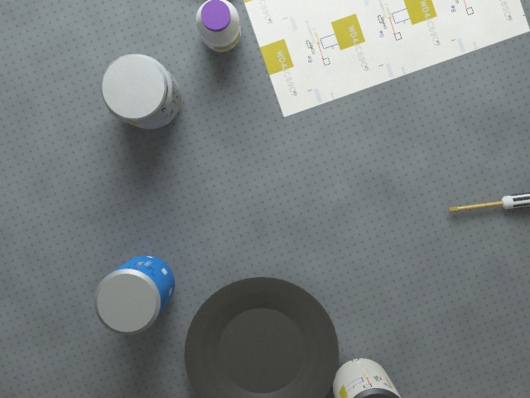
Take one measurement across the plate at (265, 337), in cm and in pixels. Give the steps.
Real size ≈ 17.0 cm
Endpoints: (186, 337), (336, 337)
Apparent size = 336 − 186 = 150 px
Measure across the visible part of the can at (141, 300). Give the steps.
Real size ≈ 6.2 cm
Endpoints: (113, 272), (157, 316)
Apparent size = √((157 − 113)² + (316 − 272)²) = 62 px
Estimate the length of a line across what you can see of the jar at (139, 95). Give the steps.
Real size ≈ 6.8 cm
Endpoints: (130, 123), (152, 58)
Apparent size = √((152 − 130)² + (123 − 58)²) = 69 px
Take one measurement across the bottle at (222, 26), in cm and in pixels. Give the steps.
Real size ≈ 4.5 cm
Endpoints: (196, 26), (239, 26)
Apparent size = 239 − 196 = 43 px
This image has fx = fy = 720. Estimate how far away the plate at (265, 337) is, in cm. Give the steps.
Depth = focal length × real size ÷ apparent size = 720 × 17.0 ÷ 150 = 81.6 cm
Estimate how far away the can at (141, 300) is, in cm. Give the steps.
Depth = focal length × real size ÷ apparent size = 720 × 6.2 ÷ 62 = 72.0 cm
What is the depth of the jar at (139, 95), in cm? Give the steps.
Depth = focal length × real size ÷ apparent size = 720 × 6.8 ÷ 69 = 71.0 cm
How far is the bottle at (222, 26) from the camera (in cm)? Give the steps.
Depth = focal length × real size ÷ apparent size = 720 × 4.5 ÷ 43 = 75.3 cm
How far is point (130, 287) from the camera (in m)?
0.706
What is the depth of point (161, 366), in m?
0.832
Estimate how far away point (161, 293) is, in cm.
72.3
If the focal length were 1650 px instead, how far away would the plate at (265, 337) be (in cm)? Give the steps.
Depth = focal length × real size ÷ apparent size = 1650 × 17.0 ÷ 150 = 187.0 cm
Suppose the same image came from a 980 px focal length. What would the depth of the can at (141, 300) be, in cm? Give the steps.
Depth = focal length × real size ÷ apparent size = 980 × 6.2 ÷ 62 = 98.0 cm
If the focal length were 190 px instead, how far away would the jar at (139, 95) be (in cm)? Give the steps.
Depth = focal length × real size ÷ apparent size = 190 × 6.8 ÷ 69 = 18.7 cm
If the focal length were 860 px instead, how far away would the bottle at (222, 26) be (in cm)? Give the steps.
Depth = focal length × real size ÷ apparent size = 860 × 4.5 ÷ 43 = 90.0 cm
